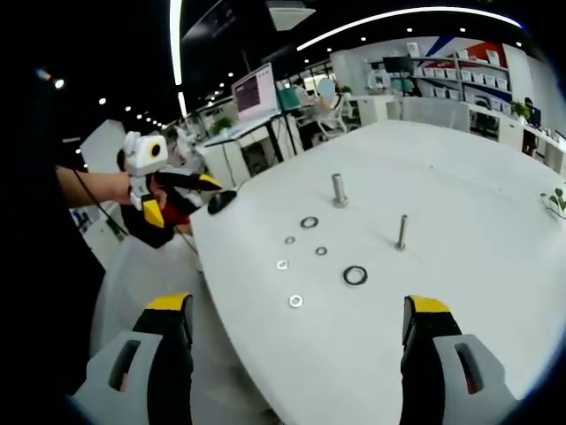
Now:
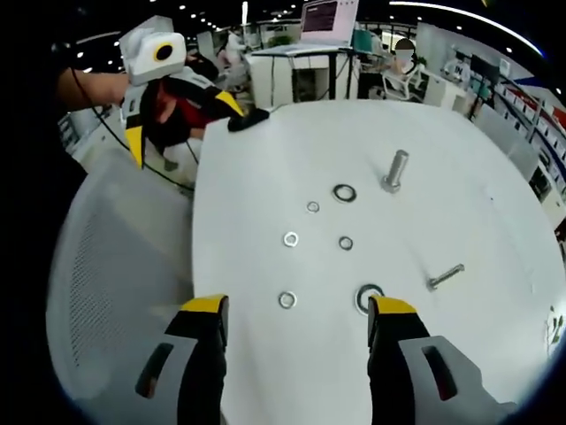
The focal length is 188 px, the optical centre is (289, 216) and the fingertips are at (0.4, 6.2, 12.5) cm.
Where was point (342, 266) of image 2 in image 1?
[325, 264]
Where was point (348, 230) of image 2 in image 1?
[321, 242]
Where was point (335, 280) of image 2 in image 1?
[323, 274]
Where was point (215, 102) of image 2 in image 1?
[200, 182]
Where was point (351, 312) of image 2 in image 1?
[344, 289]
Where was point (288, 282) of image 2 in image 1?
[291, 290]
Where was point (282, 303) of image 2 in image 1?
[292, 305]
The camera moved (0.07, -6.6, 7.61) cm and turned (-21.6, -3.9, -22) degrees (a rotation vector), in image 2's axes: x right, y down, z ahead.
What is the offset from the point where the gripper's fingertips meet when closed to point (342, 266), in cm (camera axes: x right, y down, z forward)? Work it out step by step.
Match in image 1: (325, 264)
Lens distortion: small
Without the rotation = (325, 264) rotated by (21.6, 3.9, 22) degrees = (330, 206)
Disparity in y = 206 - 266 = -60 px
Pixels from centre = 206 - 216 = -10 px
Depth = (focal length · move down - pixels from centre · move ahead) / disparity = (188 · (-6.6) - (-10) · 7.61) / (-60) = (-1240.8 - (-76.1)) / (-60) = -1164.7 / (-60) = 19.4 cm
Right of the camera ≈ 5.7 cm
Down from the camera ≈ 5.3 cm
From the fingertips = (right, down, depth) - fingertips = (5.7, 5.3, 19.4) - (0.4, 6.2, 12.5) = (5.3, -0.9, 6.9) cm
If I closed now, would that point be between the fingertips? no
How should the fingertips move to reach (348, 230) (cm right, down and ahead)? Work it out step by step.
Match in image 1: (321, 242)
Lens distortion: small
Without the rotation = (321, 242) rotated by (21.6, 3.9, 22) degrees = (336, 185)
Disparity in y = 185 - 230 = -45 px
Pixels from centre = 185 - 216 = -31 px
Depth = (focal length · move down - pixels from centre · move ahead) / disparity = (188 · (-6.6) - (-31) · 7.61) / (-45) = (-1240.8 - (-235.91)) / (-45) = -1004.89 / (-45) = 22.3 cm
Right of the camera ≈ 7.2 cm
Down from the camera ≈ 1.7 cm
From the fingertips = (right, down, depth) - fingertips = (7.2, 1.7, 22.3) - (0.4, 6.2, 12.5) = (6.8, -4.5, 9.8) cm
If I closed now, would that point be between the fingertips? no
